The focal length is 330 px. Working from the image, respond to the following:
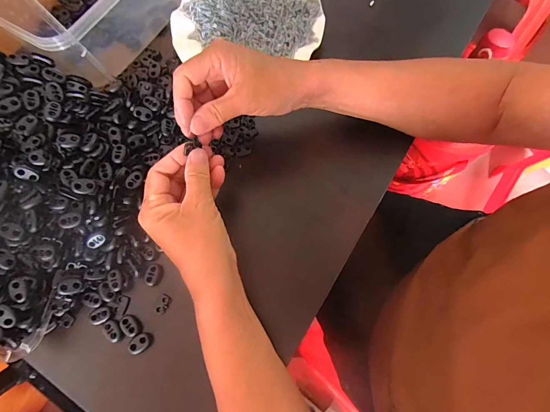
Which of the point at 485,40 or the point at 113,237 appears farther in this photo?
the point at 485,40

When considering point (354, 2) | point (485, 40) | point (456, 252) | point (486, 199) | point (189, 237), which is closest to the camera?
point (189, 237)

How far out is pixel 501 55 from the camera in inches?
25.06

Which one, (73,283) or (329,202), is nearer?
(73,283)

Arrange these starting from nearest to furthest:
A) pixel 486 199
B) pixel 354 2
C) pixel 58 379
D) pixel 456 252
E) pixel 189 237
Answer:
pixel 189 237 < pixel 58 379 < pixel 456 252 < pixel 354 2 < pixel 486 199

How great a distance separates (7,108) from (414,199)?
0.519 meters

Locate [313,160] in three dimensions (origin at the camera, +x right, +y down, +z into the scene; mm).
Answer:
(44, -53, 382)

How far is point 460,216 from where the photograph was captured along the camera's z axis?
0.498 metres

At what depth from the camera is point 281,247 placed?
0.392 metres

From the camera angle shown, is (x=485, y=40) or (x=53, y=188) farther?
(x=485, y=40)

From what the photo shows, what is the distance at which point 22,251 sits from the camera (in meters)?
0.302

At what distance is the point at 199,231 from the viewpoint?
10.53 inches

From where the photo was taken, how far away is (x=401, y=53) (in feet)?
1.540

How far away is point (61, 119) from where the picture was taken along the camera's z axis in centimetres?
33.4

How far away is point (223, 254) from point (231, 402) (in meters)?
0.110

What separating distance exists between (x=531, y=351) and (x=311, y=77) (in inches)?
9.99

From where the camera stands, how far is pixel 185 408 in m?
0.300

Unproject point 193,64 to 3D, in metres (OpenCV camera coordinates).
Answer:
(-0.068, -0.118, 0.278)

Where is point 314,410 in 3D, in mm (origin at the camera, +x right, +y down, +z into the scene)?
(66, 342, 556)

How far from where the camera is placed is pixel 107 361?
31.6 centimetres

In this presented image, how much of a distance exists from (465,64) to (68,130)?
15.84 inches

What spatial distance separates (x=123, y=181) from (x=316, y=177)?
212 millimetres

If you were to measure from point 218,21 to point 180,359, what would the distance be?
1.282 feet
